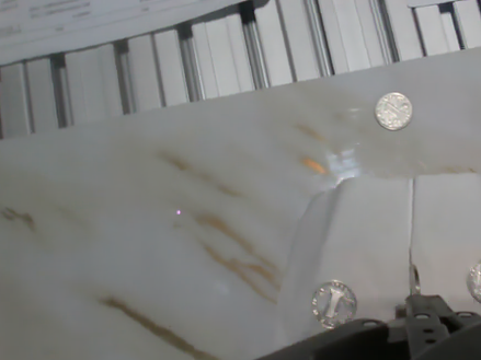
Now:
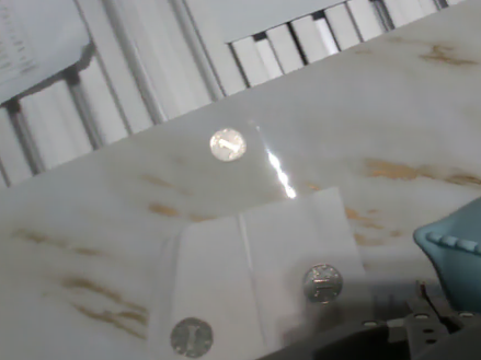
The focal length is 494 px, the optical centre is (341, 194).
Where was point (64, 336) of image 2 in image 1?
[183, 276]
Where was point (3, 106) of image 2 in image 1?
[175, 28]
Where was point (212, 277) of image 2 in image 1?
[367, 241]
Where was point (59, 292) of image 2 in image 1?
[189, 228]
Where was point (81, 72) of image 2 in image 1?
[257, 10]
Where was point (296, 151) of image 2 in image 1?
[465, 132]
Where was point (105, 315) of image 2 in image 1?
[230, 264]
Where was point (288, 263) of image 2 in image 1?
[455, 245]
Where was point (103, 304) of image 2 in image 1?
[230, 251]
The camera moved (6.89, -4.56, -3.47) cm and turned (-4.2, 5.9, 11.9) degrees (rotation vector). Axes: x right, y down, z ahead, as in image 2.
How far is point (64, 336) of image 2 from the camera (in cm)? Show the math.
In image 1: (183, 276)
Lens distortion: small
Without the rotation = (183, 276) rotated by (4.2, -5.9, -11.9) degrees = (145, 279)
Shift in x = 145 - 64 = 81 px
Pixels from centre = 145 - 341 = -196 px
Depth = (focal length · move right - pixels from centre · move ahead) / shift = (494 · 6.89 - (-196) · (-3.47)) / 81 = (3403.66 - 680.12) / 81 = 2723.54 / 81 = 33.6 cm
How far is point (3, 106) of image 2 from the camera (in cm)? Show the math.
In image 1: (175, 28)
Lens distortion: small
Without the rotation = (175, 28) rotated by (4.2, -5.9, -11.9) degrees = (74, 25)
Shift in y = 25 - 106 = -81 px
Pixels from centre = 25 - 194 = -169 px
Depth = (focal length · move down - pixels from centre · move ahead) / shift = (494 · (-4.56) - (-169) · (-3.47)) / (-81) = (-2252.64 - 586.43) / (-81) = -2839.07 / (-81) = 35.1 cm
